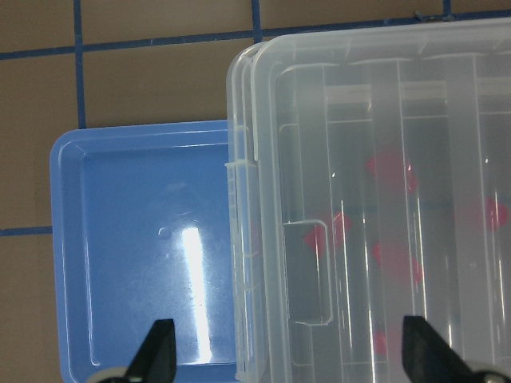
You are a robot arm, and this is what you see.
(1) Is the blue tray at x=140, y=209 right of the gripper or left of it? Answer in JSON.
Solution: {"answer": "left"}
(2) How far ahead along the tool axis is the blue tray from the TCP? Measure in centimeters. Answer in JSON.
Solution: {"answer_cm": 32.5}
